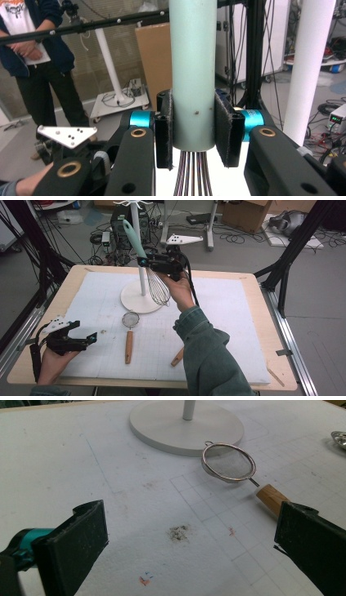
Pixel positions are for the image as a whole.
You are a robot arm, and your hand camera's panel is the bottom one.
1. the camera and the spot at pixel x=112, y=412 more than 80 cm apart?
No
2. For the spot at pixel x=201, y=479 and the spot at pixel x=139, y=549, how much farther from the camera is the first in cm? Round it.
~7 cm
3. Tell me the distance from the viewpoint to the spot at pixel x=303, y=469. In cm, please. Round it.
~27 cm
4. In terms of distance from the camera, by what margin does the spot at pixel x=239, y=442 exceed the spot at pixel x=315, y=505 in cm? Round it.
~8 cm
